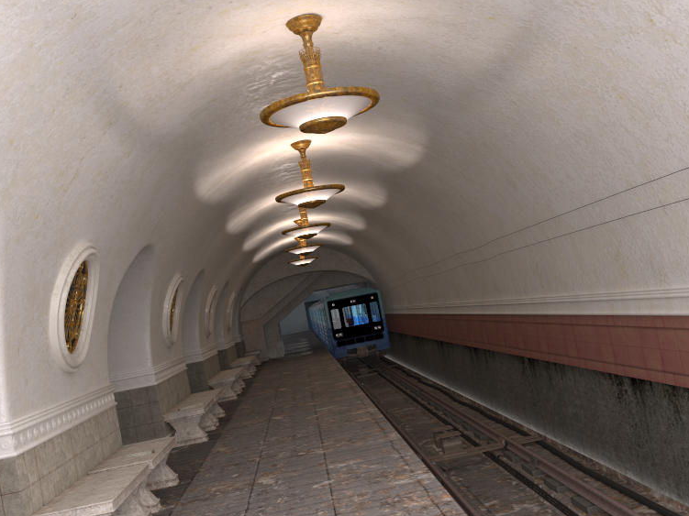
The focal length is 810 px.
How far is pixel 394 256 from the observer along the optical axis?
22.6 m

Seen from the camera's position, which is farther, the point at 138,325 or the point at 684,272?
the point at 138,325

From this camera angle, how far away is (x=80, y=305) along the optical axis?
804 cm

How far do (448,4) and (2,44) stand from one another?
3.46m

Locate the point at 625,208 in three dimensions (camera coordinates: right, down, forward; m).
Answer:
(2.67, -0.47, 7.66)

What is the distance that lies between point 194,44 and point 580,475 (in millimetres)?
6984

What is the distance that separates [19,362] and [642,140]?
529 cm

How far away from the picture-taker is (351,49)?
7748mm

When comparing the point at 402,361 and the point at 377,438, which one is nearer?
the point at 377,438

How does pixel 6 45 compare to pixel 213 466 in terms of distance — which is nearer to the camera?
pixel 6 45

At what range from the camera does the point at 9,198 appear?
5.60 meters

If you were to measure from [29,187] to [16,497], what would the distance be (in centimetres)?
226

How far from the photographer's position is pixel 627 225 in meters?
7.79

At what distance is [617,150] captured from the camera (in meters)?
7.15

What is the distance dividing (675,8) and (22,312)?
5167mm

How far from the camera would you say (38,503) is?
20.6 ft

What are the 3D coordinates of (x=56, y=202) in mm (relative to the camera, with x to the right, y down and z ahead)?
(-2270, -439, 6516)

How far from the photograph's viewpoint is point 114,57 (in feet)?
18.7

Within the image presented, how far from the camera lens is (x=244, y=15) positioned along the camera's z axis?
250 inches

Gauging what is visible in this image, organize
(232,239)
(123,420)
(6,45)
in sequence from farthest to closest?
1. (232,239)
2. (123,420)
3. (6,45)

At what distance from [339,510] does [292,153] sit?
693cm

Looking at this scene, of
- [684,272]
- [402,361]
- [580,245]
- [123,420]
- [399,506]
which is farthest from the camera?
[402,361]

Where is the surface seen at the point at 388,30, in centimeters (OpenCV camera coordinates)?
(39, -201, 724)
